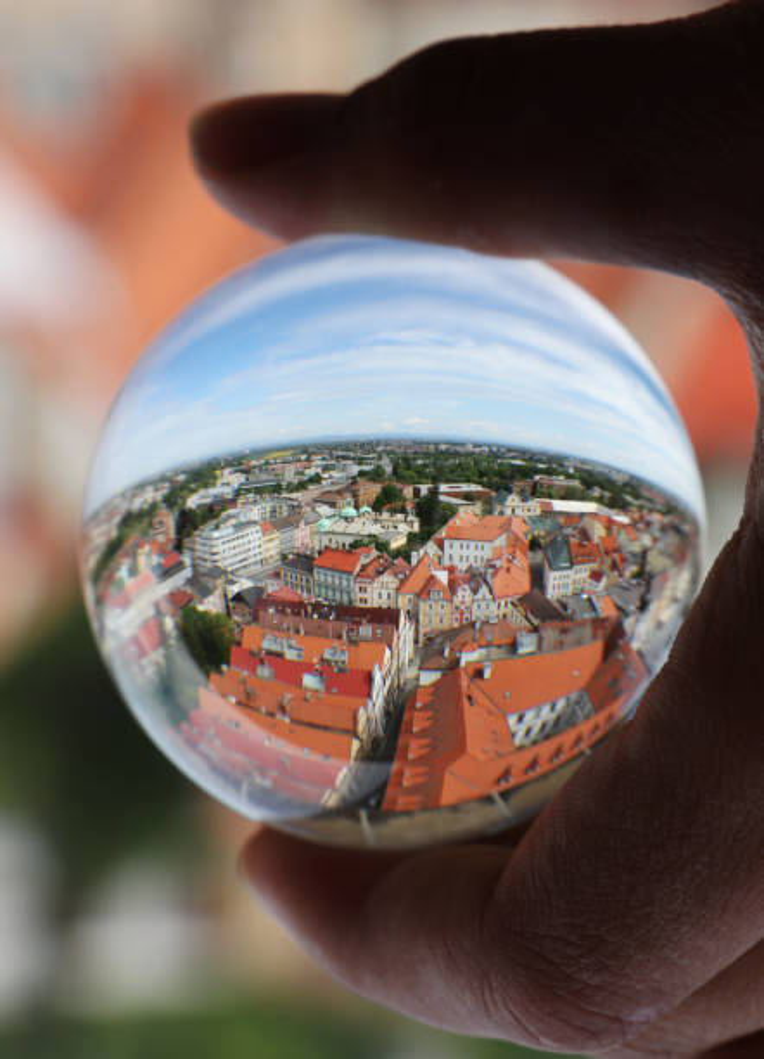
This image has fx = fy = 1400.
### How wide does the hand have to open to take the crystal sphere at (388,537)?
About 54 millimeters across.

